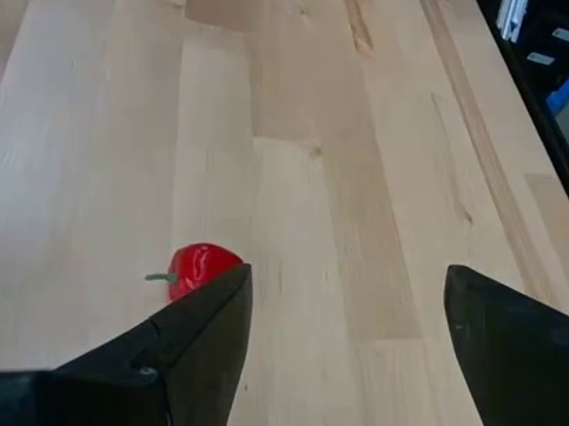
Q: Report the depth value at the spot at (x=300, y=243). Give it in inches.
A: Close to 10.1 inches.
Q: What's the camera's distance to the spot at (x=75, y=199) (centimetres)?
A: Roughly 22.8 centimetres from the viewpoint.
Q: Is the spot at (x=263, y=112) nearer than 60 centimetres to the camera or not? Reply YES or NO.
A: YES.
